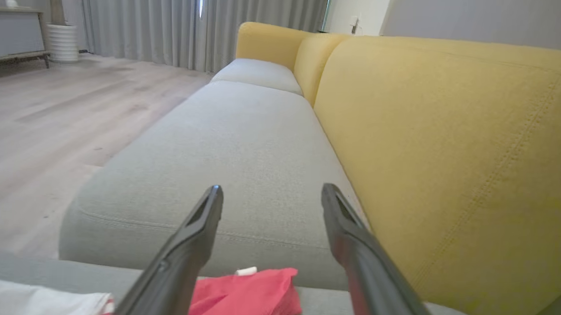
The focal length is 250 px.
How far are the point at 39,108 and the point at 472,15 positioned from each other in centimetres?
216.0

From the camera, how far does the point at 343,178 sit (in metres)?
0.59

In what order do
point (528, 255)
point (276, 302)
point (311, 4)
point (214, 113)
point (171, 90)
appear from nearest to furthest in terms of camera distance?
point (276, 302)
point (528, 255)
point (214, 113)
point (171, 90)
point (311, 4)

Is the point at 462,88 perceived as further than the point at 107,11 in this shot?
No

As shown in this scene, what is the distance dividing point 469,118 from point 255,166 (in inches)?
14.40

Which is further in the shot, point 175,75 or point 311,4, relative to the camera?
point 311,4

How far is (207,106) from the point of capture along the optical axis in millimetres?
825

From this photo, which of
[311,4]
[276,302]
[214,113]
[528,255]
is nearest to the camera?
[276,302]

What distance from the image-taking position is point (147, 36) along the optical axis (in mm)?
3026

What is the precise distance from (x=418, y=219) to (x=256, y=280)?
0.29m

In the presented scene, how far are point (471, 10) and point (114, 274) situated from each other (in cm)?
113.0

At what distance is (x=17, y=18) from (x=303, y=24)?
2695 millimetres

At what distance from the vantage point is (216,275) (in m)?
0.38

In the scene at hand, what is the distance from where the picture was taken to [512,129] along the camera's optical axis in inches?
11.85

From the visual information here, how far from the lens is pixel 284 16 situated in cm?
299.8

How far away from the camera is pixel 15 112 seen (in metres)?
1.30

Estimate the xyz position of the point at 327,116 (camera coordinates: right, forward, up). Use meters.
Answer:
(0.191, 1.040, 0.171)

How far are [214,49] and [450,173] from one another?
10.726 ft

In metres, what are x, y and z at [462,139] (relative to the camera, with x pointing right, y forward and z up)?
(0.252, 0.350, 0.024)

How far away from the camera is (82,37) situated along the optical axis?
2.96m

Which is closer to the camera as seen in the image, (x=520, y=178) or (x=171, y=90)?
(x=520, y=178)

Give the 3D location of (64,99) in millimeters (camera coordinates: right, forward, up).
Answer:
(-1462, 1587, 397)

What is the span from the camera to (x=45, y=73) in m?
2.03
